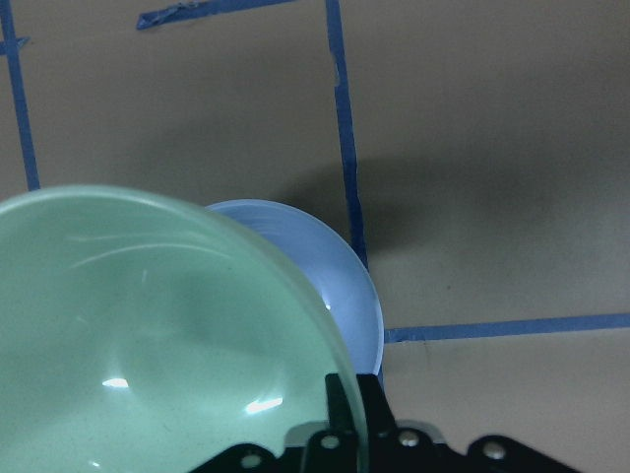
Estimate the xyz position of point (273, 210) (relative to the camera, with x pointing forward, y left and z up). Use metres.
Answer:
(0.255, 0.025, 0.016)

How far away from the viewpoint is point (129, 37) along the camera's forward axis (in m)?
0.325

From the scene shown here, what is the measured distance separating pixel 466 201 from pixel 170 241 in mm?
212

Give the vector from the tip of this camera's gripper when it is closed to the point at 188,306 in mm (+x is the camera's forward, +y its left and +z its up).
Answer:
(15, 62, 31)

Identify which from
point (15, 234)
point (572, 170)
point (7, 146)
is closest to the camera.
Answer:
point (15, 234)

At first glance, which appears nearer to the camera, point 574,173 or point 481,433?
point 574,173

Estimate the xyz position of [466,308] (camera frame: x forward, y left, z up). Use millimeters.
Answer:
(315, -102, -49)

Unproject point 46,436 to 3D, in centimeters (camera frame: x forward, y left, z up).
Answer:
(16.6, 9.9, -7.2)

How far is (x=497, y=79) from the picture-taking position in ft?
0.976

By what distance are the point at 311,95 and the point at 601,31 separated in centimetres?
18.9

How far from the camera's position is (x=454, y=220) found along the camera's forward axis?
31.0cm

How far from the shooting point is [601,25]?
11.29 inches

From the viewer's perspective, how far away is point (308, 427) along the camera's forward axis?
0.135 m

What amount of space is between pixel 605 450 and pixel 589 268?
12.8 cm

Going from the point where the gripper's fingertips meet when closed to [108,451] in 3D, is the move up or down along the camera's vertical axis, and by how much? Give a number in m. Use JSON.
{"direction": "down", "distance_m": 0.023}

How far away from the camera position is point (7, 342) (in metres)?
0.158

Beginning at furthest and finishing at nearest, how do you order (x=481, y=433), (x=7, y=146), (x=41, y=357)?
(x=7, y=146)
(x=481, y=433)
(x=41, y=357)

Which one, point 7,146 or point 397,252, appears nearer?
point 397,252

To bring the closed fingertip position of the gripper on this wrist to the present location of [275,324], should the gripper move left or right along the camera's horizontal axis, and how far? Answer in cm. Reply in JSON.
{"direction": "left", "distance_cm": 2.8}

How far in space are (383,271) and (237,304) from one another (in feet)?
0.547

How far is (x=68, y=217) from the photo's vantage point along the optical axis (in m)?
0.146

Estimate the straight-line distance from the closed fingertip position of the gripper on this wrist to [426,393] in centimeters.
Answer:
18.4

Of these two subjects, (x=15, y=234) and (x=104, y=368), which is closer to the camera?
(x=15, y=234)

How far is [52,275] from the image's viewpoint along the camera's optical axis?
160 mm

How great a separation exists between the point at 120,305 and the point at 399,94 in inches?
8.74

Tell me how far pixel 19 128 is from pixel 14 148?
0.051ft

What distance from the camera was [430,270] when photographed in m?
0.316
